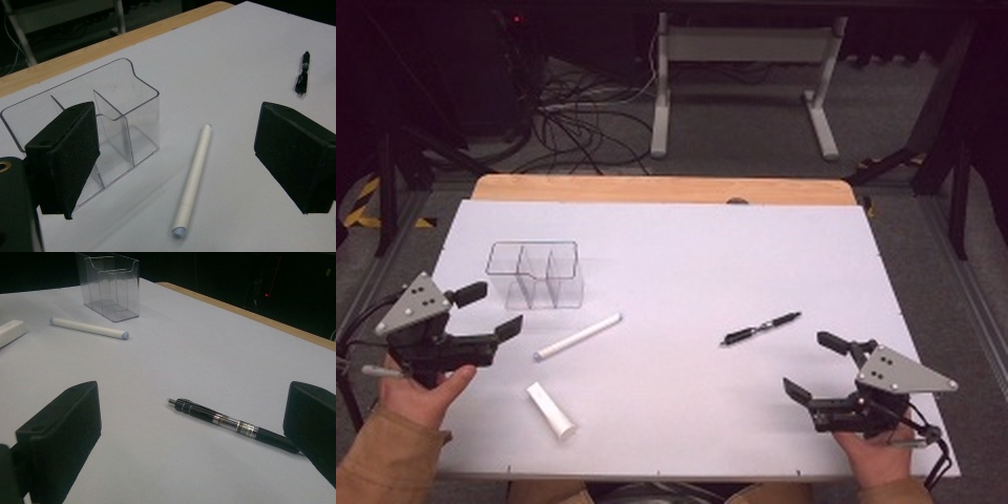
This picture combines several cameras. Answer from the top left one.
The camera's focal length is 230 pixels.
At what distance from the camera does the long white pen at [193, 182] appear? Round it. The camera is separated from the long white pen at [193, 182] by 25 cm.
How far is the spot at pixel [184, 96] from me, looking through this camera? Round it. Seen from the camera, the spot at pixel [184, 96] lies at a depth of 36 cm.
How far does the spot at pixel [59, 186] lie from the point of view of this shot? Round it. The spot at pixel [59, 186] sits 7 cm from the camera.
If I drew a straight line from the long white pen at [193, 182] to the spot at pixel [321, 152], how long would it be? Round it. The distance of the long white pen at [193, 182] from the spot at pixel [321, 152] is about 18 cm.
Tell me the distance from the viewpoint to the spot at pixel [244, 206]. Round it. From the look of it, the spot at pixel [244, 206] is 24 cm from the camera.
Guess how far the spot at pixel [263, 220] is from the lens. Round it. The photo places the spot at pixel [263, 220] at a depth of 23 cm.
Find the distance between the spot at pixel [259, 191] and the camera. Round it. The distance between the camera and the spot at pixel [259, 191] comes out to 25 cm.
